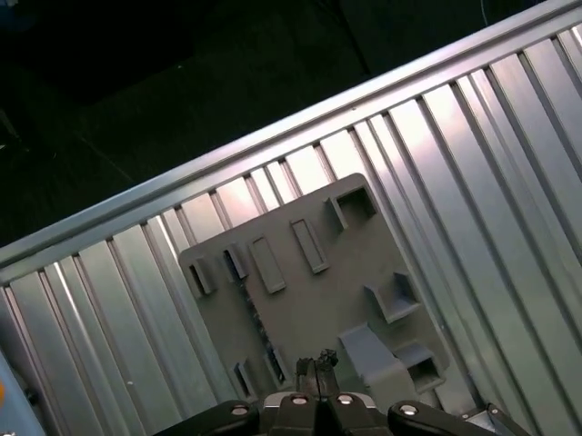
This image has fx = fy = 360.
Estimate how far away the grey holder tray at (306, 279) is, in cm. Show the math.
Physical size ~ 20.1 cm
Edge pixels: (221, 359), (407, 275)
Size in the image = sqrt((407 - 221)**2 + (359 - 275)**2) = 204 px
Depth = focal length * physical size / size in the image = 360 * 20.1 / 204 = 35.5 cm
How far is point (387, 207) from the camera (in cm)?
37.2
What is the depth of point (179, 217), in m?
0.379
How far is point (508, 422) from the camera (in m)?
0.322
